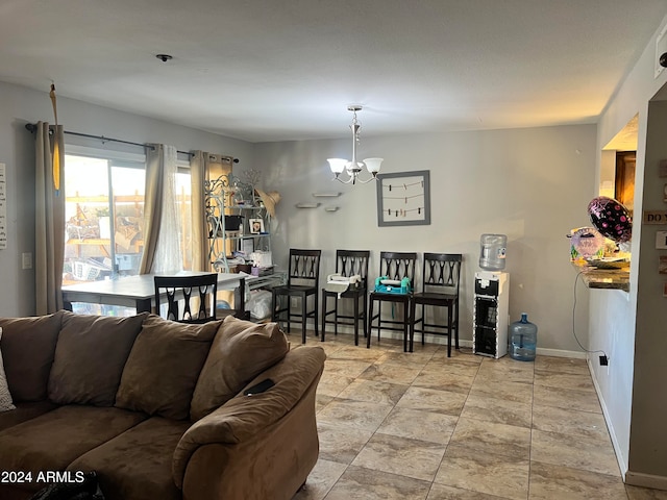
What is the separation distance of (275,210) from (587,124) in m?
3.54

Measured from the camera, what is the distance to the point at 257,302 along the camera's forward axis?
5594 millimetres

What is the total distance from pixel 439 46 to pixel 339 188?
3.34m

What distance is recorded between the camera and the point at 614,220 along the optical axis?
9.41 ft

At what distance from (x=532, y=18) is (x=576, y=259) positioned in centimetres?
194

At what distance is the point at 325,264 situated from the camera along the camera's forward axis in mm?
5965

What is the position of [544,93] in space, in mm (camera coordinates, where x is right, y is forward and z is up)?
(1510, 3520, 1122)

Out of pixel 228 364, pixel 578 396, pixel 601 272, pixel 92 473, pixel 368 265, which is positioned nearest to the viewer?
pixel 92 473

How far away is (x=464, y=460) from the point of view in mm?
2867

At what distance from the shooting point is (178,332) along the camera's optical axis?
2570mm

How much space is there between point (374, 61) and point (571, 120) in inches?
103

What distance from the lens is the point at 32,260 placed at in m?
3.58

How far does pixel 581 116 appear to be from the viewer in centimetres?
434

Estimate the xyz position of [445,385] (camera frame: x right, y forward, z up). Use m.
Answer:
(0.94, 4.11, -1.14)

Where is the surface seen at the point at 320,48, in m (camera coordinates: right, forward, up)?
(-0.07, 2.58, 1.06)

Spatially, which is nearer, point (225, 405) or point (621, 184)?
point (225, 405)

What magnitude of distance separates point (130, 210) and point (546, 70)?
3548 millimetres

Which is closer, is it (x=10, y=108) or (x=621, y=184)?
(x=10, y=108)

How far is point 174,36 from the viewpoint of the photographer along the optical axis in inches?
95.1

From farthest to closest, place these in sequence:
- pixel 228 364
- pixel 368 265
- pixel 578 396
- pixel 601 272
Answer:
pixel 368 265
pixel 578 396
pixel 601 272
pixel 228 364

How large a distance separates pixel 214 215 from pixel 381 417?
2.93m

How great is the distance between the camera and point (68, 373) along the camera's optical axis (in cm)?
256

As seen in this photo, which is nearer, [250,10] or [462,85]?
[250,10]
